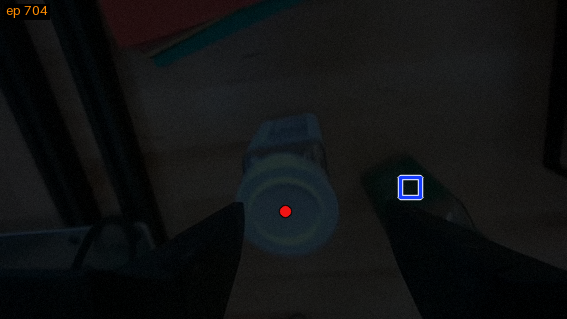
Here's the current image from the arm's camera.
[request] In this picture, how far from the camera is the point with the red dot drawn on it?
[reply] Roughly 11.8 centimeters.
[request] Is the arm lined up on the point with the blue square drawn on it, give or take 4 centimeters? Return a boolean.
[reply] False
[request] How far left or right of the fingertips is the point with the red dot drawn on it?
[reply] 1.0 centimeters left.
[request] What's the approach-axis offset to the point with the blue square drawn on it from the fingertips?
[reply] Roughly 6.1 centimeters.
